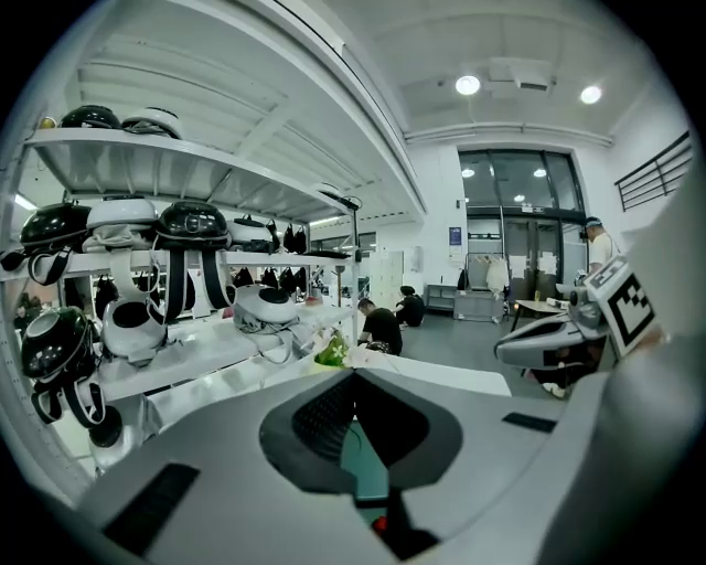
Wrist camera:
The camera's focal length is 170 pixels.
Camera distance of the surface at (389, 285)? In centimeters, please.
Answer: 430.4 cm
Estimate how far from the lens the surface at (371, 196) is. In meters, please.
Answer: 3.250 m
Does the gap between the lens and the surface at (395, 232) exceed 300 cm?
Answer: yes
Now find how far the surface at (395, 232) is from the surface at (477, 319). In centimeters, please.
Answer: 302.9 cm
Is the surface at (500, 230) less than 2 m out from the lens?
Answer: no
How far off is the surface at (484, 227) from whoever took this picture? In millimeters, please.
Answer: 3543 mm
